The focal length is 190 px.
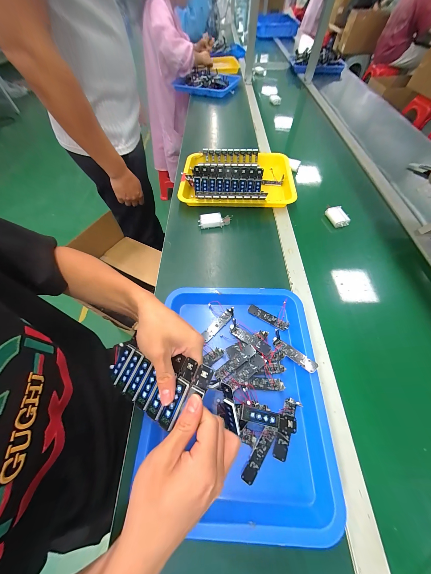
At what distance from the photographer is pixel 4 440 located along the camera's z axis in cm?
18.3

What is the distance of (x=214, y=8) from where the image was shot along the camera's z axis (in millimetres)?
1482

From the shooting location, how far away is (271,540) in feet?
0.707

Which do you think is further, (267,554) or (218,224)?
(218,224)

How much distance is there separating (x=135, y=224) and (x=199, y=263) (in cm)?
74.1

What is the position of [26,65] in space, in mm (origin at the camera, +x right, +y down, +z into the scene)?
(-346, -406, 351)

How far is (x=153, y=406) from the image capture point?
0.224 m

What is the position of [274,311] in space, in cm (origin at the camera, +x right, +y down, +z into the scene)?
(11.8, 5.0, 38.4)

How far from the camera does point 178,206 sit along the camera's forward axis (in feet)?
1.795

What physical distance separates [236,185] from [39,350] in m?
0.537

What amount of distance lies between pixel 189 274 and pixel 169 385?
0.267m

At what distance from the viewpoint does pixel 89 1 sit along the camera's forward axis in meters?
0.451

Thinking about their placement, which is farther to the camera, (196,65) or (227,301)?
(196,65)

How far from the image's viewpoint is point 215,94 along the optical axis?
3.398ft

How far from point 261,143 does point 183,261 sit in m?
0.737

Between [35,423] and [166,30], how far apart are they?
168.1cm

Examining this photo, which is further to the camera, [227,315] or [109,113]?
[109,113]

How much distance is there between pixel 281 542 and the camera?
8.48 inches

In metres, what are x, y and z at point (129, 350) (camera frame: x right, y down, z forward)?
(-0.122, 0.090, 0.273)

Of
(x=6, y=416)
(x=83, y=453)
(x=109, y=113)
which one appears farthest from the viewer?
(x=109, y=113)

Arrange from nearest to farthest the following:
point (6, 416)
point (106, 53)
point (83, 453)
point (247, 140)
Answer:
point (6, 416), point (83, 453), point (106, 53), point (247, 140)

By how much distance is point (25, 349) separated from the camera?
8.69 inches

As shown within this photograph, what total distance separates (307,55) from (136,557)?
2.046 metres
